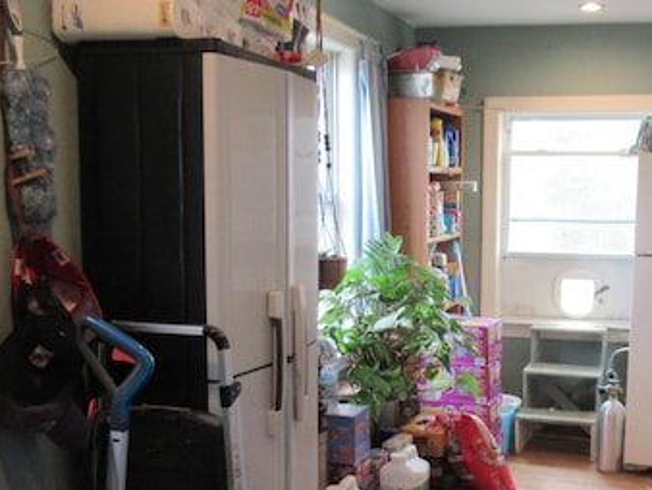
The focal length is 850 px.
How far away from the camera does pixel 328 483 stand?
3.27 meters

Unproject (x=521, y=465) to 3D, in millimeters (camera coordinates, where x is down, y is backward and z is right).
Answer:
(1245, -4637, 1102)

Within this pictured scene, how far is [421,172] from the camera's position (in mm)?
4625

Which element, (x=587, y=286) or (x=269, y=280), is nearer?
(x=269, y=280)

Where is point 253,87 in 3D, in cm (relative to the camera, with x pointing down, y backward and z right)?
(-43, -243, -19)

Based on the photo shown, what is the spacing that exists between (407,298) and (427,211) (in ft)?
3.08

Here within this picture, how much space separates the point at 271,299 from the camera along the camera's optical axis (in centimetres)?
254

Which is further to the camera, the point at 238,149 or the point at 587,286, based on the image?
the point at 587,286

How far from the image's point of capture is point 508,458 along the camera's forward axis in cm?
479

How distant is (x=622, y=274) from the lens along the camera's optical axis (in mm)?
5155

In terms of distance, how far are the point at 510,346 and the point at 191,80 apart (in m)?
3.57

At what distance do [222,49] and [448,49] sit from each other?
3315mm

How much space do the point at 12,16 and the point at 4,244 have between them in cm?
53

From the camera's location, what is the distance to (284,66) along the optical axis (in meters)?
2.63

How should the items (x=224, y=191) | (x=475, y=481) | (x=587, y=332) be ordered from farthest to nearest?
(x=587, y=332) → (x=475, y=481) → (x=224, y=191)

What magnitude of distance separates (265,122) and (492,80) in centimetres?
308

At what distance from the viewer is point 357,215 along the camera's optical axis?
171 inches

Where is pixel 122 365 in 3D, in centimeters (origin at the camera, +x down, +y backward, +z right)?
(33, -237, -55)

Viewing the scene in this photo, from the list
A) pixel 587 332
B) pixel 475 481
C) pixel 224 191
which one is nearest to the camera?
pixel 224 191

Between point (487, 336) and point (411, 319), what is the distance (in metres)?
0.85

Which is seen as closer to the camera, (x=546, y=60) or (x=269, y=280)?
(x=269, y=280)

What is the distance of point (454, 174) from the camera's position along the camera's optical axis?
5.11 meters

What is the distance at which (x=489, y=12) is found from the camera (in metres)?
4.85
